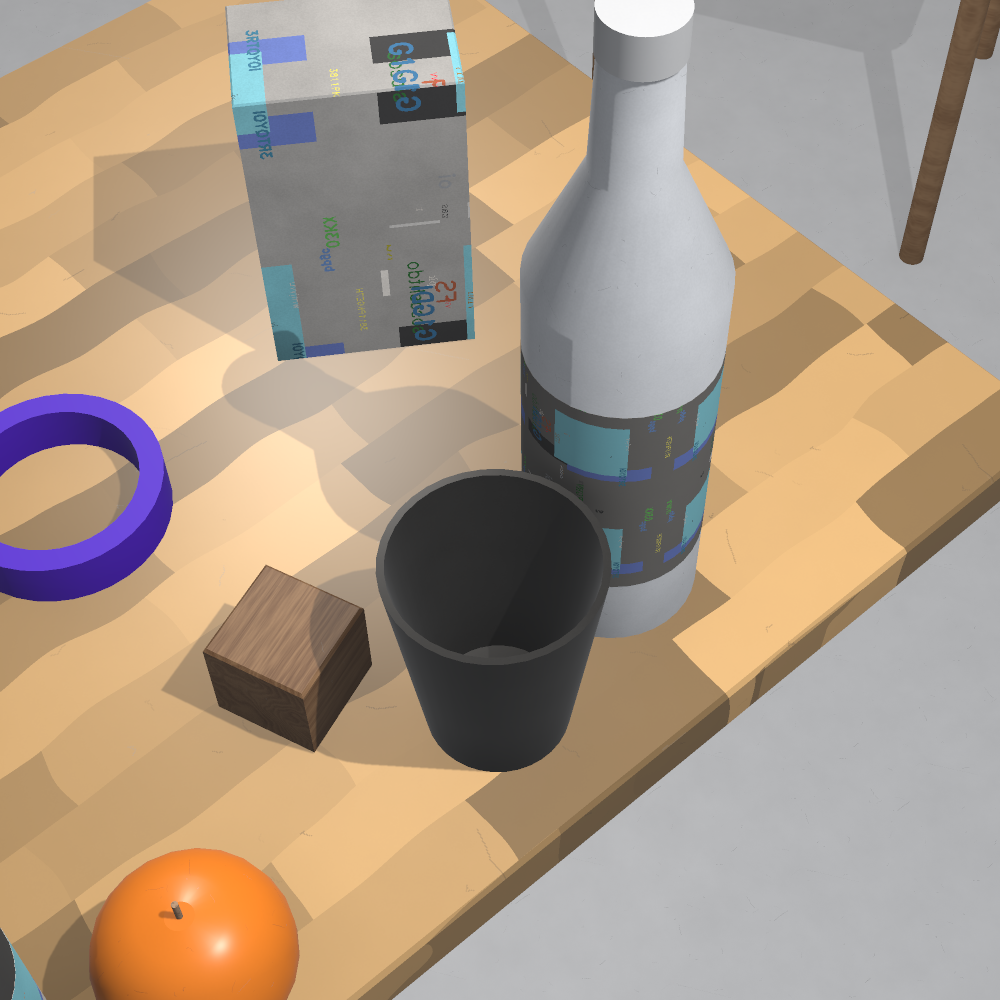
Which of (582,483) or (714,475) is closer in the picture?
(582,483)

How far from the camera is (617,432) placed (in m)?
0.629

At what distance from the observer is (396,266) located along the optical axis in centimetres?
79.6

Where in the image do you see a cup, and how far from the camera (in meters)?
(495,600), 0.716 meters

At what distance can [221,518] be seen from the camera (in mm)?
784

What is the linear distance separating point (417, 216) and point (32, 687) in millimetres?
263

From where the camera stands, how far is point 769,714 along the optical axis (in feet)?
5.449

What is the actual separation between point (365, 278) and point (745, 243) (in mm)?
204

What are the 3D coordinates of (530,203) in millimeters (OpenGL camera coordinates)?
(16, 153, -898)

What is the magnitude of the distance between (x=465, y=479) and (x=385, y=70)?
18.2 centimetres

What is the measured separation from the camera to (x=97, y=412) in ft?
2.591

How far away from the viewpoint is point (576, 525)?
660 millimetres

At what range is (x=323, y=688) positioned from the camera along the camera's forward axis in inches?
27.28

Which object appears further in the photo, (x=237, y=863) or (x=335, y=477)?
(x=335, y=477)

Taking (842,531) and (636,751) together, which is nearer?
(636,751)

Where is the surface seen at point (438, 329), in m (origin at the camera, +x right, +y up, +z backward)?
(-0.029, 0.082, -0.834)

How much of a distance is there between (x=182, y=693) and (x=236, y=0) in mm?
454

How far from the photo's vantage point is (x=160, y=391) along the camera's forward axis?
828 millimetres
